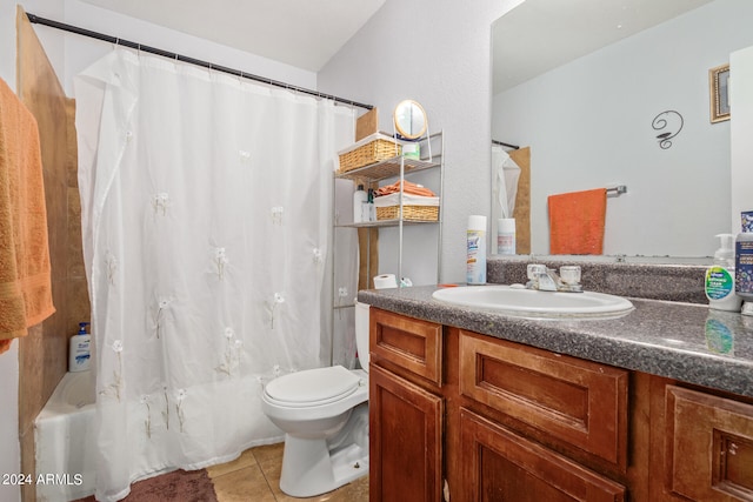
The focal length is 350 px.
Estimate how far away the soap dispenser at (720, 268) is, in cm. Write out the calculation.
Endpoints: (716, 235), (726, 311)
Real span: about 16.4 cm
Apparent span = sqrt((726 - 716)^2 + (311 - 235)^2) = 77 px
Depth = focal length * real span / apparent span = 350 * 16.4 / 77 = 74.5 cm
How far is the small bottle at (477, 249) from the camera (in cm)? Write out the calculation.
Endpoints: (476, 215), (476, 284)
Real span: about 25.9 cm
Apparent span = 284 - 215 = 69 px
Depth = focal length * real span / apparent span = 350 * 25.9 / 69 = 131.4 cm
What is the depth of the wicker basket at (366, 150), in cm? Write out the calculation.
Endpoints: (338, 160), (399, 141)
Real span: about 30.0 cm
Apparent span = sqrt((399 - 338)^2 + (160 - 141)^2) = 64 px
Depth = focal length * real span / apparent span = 350 * 30.0 / 64 = 164.1 cm
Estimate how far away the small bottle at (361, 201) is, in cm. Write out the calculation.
Endpoints: (361, 184), (359, 223)
Real span: about 21.0 cm
Apparent span = sqrt((361 - 359)^2 + (223 - 184)^2) = 39 px
Depth = focal length * real span / apparent span = 350 * 21.0 / 39 = 188.5 cm
